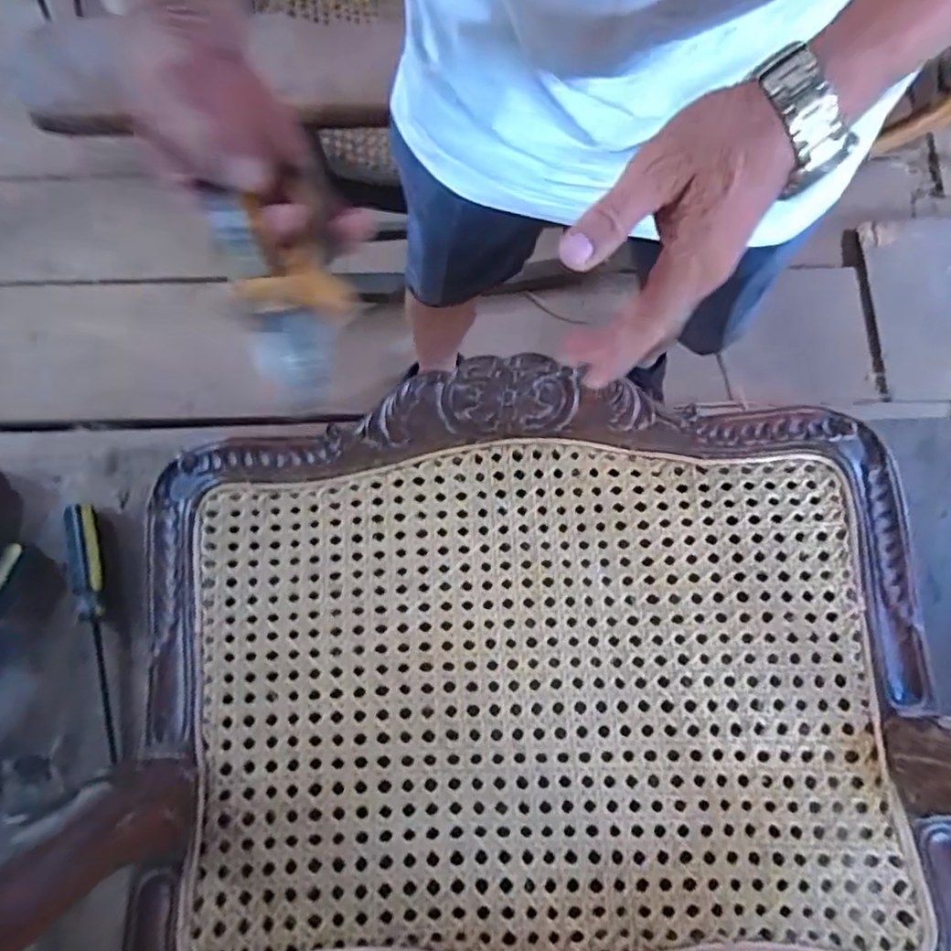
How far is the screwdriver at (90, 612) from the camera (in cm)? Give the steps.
Opposite edges: (89, 505), (112, 765)
Real size across the view ≈ 19.3 cm
Size in pixels = √((112 − 89)² + (765 − 505)²) = 261 px
Focal length ≈ 620 px
Depth = focal length × real size ÷ size in pixels = 620 × 19.3 ÷ 261 = 45.8 cm
